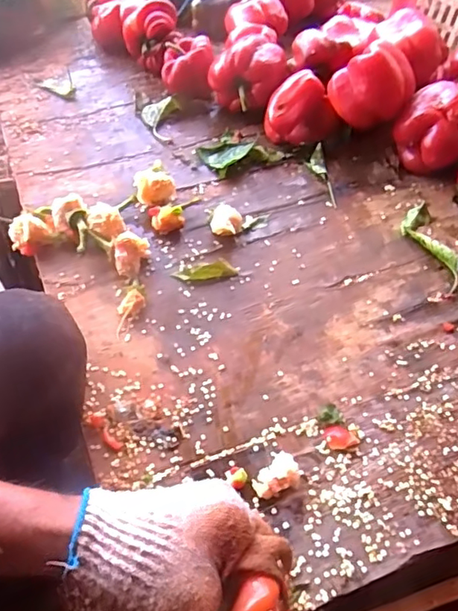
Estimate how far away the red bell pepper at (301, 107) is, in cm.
73.8
